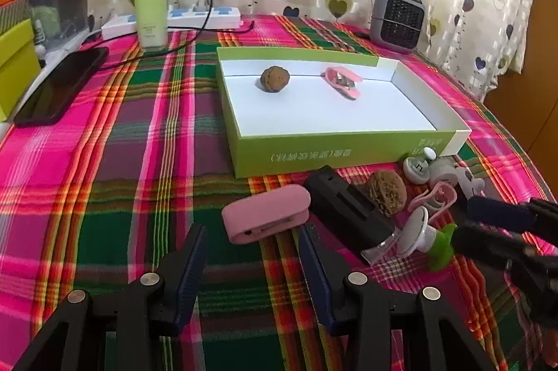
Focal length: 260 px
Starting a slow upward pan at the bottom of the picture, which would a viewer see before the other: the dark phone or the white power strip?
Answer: The dark phone
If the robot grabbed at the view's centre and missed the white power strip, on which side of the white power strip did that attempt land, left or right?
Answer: Right
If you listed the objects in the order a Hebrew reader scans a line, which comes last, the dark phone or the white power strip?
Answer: The dark phone
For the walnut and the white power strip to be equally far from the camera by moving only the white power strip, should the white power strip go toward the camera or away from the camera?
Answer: Toward the camera
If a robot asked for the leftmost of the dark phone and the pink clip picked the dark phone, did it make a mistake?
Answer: No
